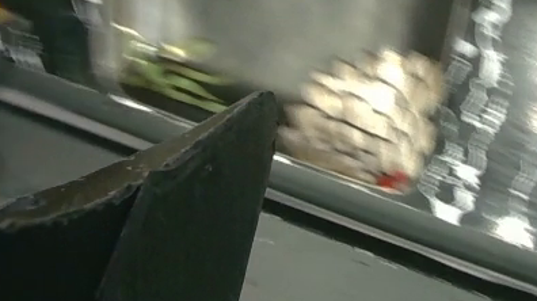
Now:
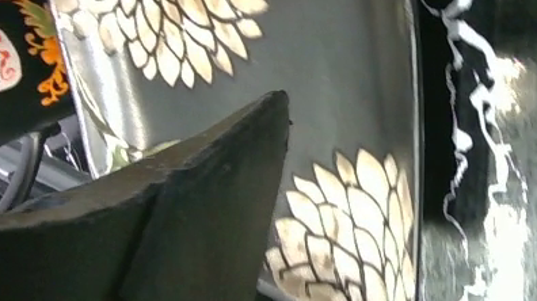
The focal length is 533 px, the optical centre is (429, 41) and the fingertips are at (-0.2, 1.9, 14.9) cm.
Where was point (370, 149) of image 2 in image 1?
[399, 49]
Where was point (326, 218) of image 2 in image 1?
[344, 105]
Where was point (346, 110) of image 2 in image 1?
[381, 19]
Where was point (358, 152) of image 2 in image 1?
[386, 52]
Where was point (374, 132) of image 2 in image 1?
[406, 37]
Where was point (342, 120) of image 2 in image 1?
[374, 26]
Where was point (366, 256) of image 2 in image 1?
[382, 133]
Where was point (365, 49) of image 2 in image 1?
out of view
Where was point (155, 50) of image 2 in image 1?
out of view
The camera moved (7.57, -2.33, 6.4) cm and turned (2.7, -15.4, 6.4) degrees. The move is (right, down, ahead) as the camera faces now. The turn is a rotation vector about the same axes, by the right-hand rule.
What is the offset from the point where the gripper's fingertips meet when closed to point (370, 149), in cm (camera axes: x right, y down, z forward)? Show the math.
Match in image 1: (399, 49)
Lens distortion: small
Corrected for the turn = (399, 49) rotated by (-2.7, 15.4, -6.4) degrees = (546, 70)
Parallax in x = 546 - 370 = 176 px
Pixels from centre = 546 - 429 = 117 px
Depth = (focal length · move right - pixels from centre · move ahead) / parallax = (533 · 7.57 - 117 · 6.4) / 176 = (4034.81 - 748.8) / 176 = 3286.01 / 176 = 18.7 cm
Right of the camera = (x - centre x) · depth / focal length = (370 - 429) · 18.7 / 533 = -2.1 cm
Down from the camera = (y - centre y) · depth / focal length = (149 - 41) · 18.7 / 533 = 3.8 cm
From the fingertips = (right, down, depth) - fingertips = (-2.1, 3.8, 18.7) - (-0.2, 1.9, 14.9) = (-1.9, 1.9, 3.8) cm
Between the fingers? no
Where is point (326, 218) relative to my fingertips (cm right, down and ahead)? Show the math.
Match in image 1: (344, 105)
Lens distortion: small
Corrected for the turn = (344, 105) rotated by (-2.7, 15.4, -6.4) degrees = (497, 131)
Parallax in x = 497 - 326 = 171 px
Pixels from centre = 497 - 429 = 68 px
Depth = (focal length · move right - pixels from centre · move ahead) / parallax = (533 · 7.57 - 68 · 6.4) / 171 = (4034.81 - 435.2) / 171 = 3599.61 / 171 = 21.1 cm
Right of the camera = (x - centre x) · depth / focal length = (326 - 429) · 21.1 / 533 = -4.1 cm
Down from the camera = (y - centre y) · depth / focal length = (218 - 41) · 21.1 / 533 = 7.0 cm
From the fingertips = (right, down, depth) - fingertips = (-4.1, 7.0, 21.1) - (-0.2, 1.9, 14.9) = (-3.9, 5.1, 6.2) cm
Between the fingers? no
